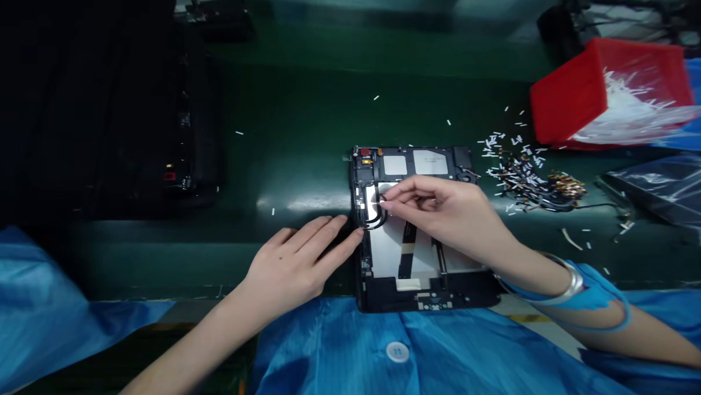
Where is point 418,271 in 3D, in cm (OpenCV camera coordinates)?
(7.4, 10.8, 20.6)

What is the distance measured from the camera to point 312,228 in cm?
16.5

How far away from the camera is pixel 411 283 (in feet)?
0.658

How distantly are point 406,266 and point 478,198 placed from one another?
0.121 metres

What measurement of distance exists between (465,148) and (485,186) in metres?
0.073

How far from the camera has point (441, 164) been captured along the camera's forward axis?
0.758 feet

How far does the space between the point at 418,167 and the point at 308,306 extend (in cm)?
29.7

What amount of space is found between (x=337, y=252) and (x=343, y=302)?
14.1 cm

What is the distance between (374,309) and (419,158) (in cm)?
22.7

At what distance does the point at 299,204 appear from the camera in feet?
0.690

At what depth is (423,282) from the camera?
203 millimetres

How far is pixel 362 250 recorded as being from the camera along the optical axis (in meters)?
0.197

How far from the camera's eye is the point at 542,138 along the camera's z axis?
26.1 centimetres

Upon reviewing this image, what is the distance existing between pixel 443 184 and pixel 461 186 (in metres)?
0.013

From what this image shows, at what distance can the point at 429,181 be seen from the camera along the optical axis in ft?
0.533

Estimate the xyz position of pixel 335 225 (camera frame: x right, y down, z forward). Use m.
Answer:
(-0.016, 0.037, 0.176)

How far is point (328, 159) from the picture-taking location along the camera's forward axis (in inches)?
9.78

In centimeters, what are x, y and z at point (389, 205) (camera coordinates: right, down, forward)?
(3.8, 1.0, 18.4)
